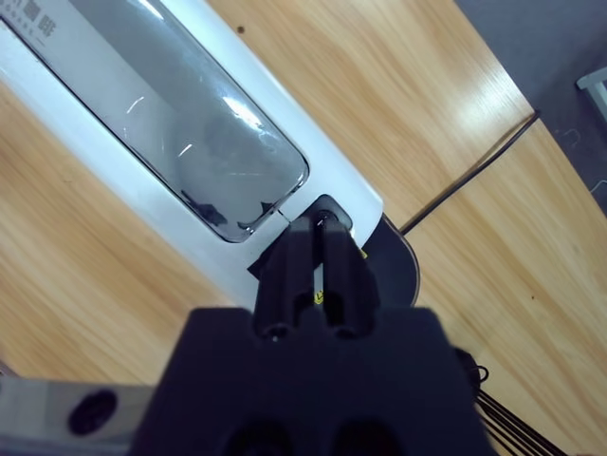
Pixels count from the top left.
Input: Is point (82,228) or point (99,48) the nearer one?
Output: point (99,48)
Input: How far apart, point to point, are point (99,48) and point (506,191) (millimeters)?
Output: 446 mm
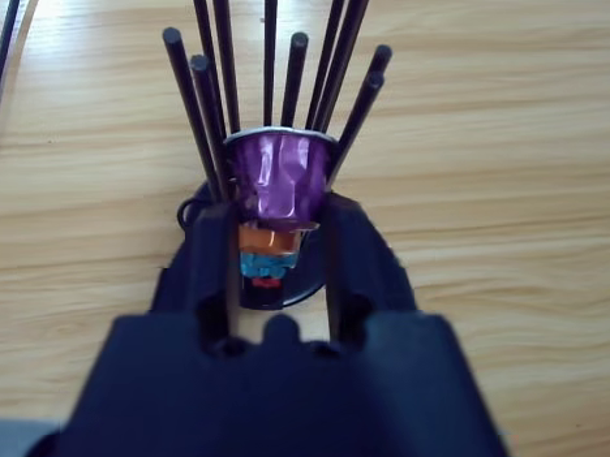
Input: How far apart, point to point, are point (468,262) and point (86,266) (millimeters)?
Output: 265 mm
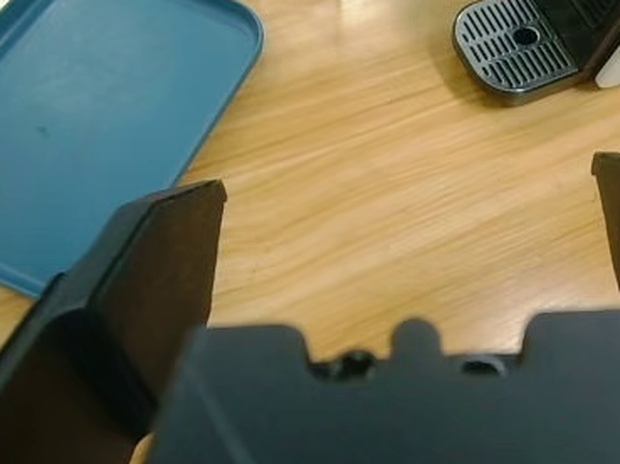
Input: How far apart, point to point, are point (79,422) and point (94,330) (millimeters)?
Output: 14 mm
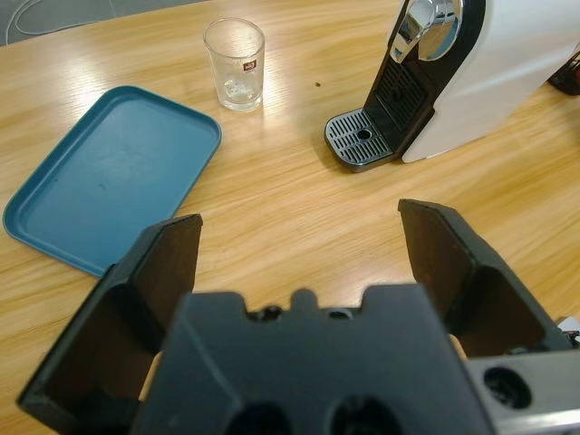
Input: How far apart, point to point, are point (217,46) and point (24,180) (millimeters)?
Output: 289 mm
